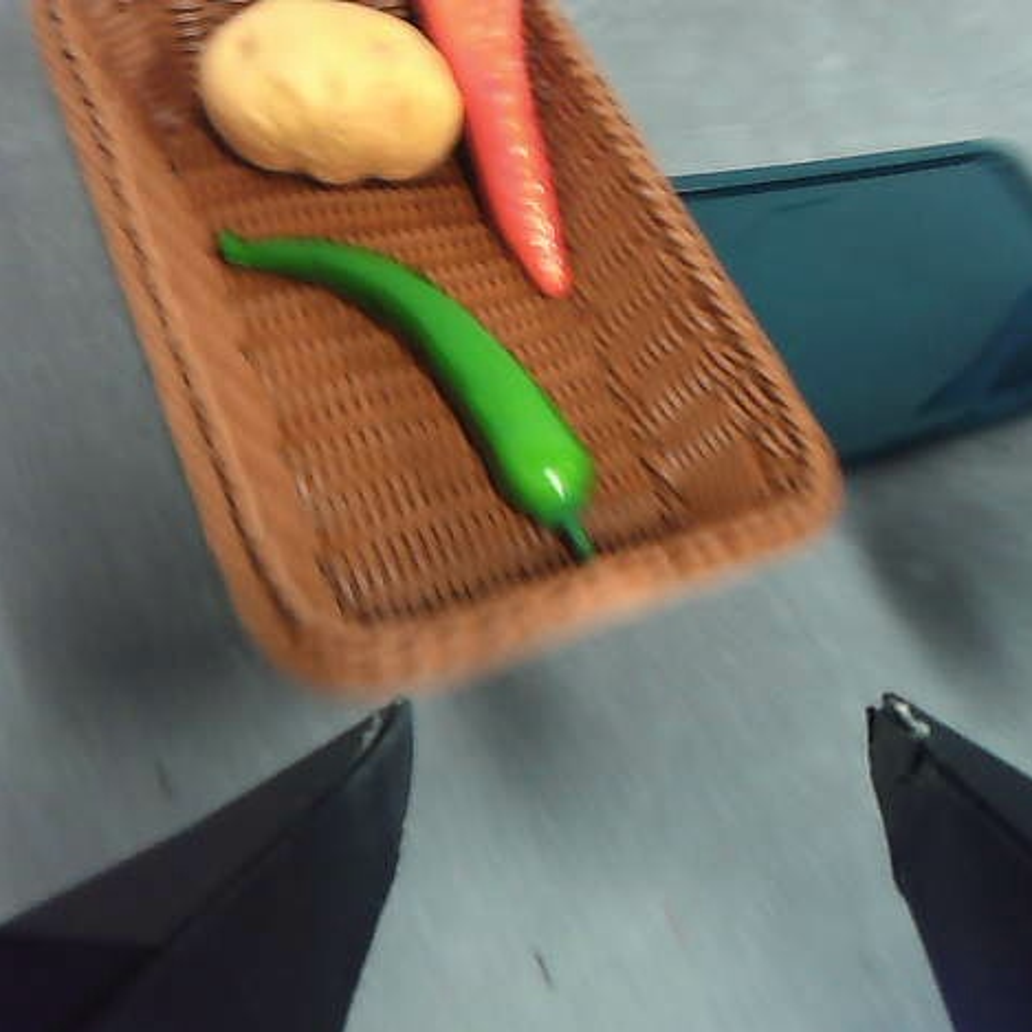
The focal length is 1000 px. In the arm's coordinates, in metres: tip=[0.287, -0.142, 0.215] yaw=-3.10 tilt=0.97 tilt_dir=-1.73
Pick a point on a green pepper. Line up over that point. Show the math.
Green pepper: at (456, 375)
Spot straight below the gripper: (449, 1013)
Gap right in the image ≈ -0.025 m
Gap up in the image ≈ 0.192 m
Image right, in the arm's axes = (cos(yaw), sin(yaw)) = (cos(-3.10), sin(-3.10)) = (-0.999, -0.042)
Image up, in the arm's axes = (-sin(yaw), cos(yaw)) = (0.042, -0.999)
Move = gap right × image right + gap up × image up = -0.025 × (-0.999, -0.042) + 0.192 × (0.042, -0.999) = (0.033, -0.191) m
Goal = tip + move = (0.287, -0.142) + (0.033, -0.191) = (0.320, -0.333) m
Distance to move = √(0.033² + (-0.191)²) = 0.194 m
Already lined up (within 0.02 m)? 0.194 ≥ 0.02, so no
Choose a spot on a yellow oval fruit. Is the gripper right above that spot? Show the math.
Yellow oval fruit: at (333, 91)
Spot straight below the gripper: (449, 1013)
Gap right in the image ≈ -0.082 m
Gap up in the image ≈ 0.288 m
Image right, in the arm's axes = (cos(yaw), sin(yaw)) = (cos(-3.10), sin(-3.10)) = (-0.999, -0.042)
Image up, in the arm's axes = (-sin(yaw), cos(yaw)) = (0.042, -0.999)
Move = gap right × image right + gap up × image up = -0.082 × (-0.999, -0.042) + 0.288 × (0.042, -0.999) = (0.094, -0.284) m
Goal = tip + move = (0.287, -0.142) + (0.094, -0.284) = (0.381, -0.426) m
Distance to move = √(0.094² + (-0.284)²) = 0.299 m
Lined up (within 0.02 m)? 0.299 ≥ 0.02, so no
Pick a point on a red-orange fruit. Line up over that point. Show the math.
Red-orange fruit: at (502, 137)
Spot straight below the gripper: (449, 1013)
Gap right in the image ≈ -0.020 m (measured in the arm's xy plane; from this camera angle, the point appears right of the landing spot)
Gap up in the image ≈ 0.305 m
Image right, in the arm's axes = (cos(yaw), sin(yaw)) = (cos(-3.10), sin(-3.10)) = (-0.999, -0.042)
Image up, in the arm's axes = (-sin(yaw), cos(yaw)) = (0.042, -0.999)
Move = gap right × image right + gap up × image up = -0.020 × (-0.999, -0.042) + 0.305 × (0.042, -0.999) = (0.033, -0.304) m
Goal = tip + move = (0.287, -0.142) + (0.033, -0.304) = (0.320, -0.446) m
Distance to move = √(0.033² + (-0.304)²) = 0.306 m
Already lined up (within 0.02 m)? 0.306 ≥ 0.02, so no
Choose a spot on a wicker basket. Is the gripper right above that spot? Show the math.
Wicker basket: at (214, 471)
Spot straight below the gripper: (449, 1013)
Gap right in the image ≈ -0.086 m
Gap up in the image ≈ 0.123 m
Image right, in the arm's axes = (cos(yaw), sin(yaw)) = (cos(-3.10), sin(-3.10)) = (-0.999, -0.042)
Image up, in the arm's axes = (-sin(yaw), cos(yaw)) = (0.042, -0.999)
Move = gap right × image right + gap up × image up = -0.086 × (-0.999, -0.042) + 0.123 × (0.042, -0.999) = (0.091, -0.119) m
Goal = tip + move = (0.287, -0.142) + (0.091, -0.119) = (0.378, -0.261) m
Distance to move = √(0.091² + (-0.119)²) = 0.150 m
Lined up (within 0.02 m)? 0.150 ≥ 0.02, so no
